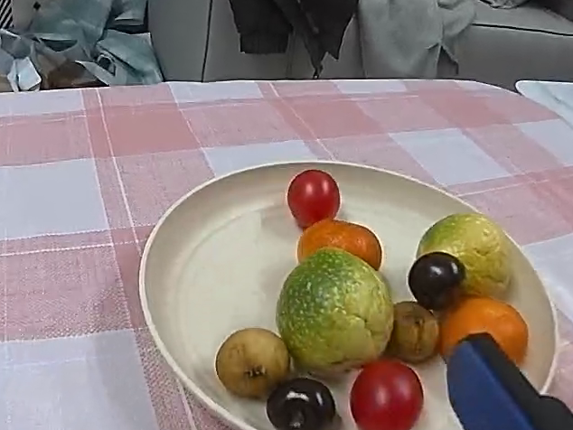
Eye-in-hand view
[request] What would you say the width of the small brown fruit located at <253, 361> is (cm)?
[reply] Just about 2.8 centimetres.
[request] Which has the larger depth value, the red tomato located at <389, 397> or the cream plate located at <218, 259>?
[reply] The cream plate lies farther out.
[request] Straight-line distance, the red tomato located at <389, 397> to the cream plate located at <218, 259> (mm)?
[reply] Roughly 115 millimetres.
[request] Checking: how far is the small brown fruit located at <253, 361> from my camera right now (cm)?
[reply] That's 19.4 centimetres.
